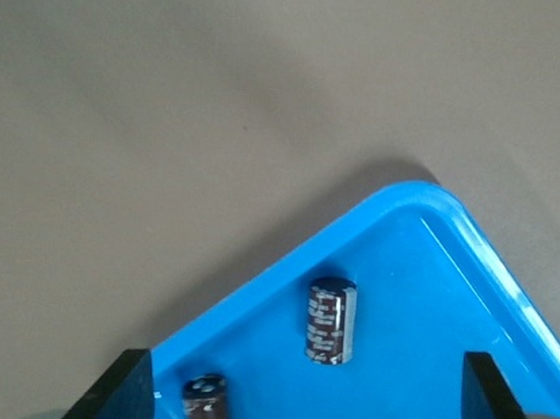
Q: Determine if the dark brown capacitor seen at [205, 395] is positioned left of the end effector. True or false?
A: True.
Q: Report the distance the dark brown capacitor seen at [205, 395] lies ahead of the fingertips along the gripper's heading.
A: 154 millimeters.
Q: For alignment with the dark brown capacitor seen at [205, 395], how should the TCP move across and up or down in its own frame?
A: 74 millimeters to the left and 85 millimeters down.
